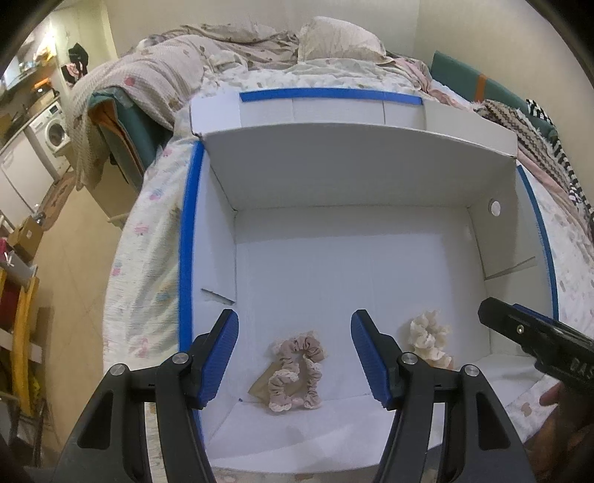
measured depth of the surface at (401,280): 23 centimeters
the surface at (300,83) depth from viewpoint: 58 centimeters
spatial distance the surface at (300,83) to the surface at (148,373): 78 centimeters
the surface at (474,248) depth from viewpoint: 24 centimeters
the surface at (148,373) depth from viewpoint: 6 centimeters
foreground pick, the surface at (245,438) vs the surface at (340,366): the surface at (245,438)
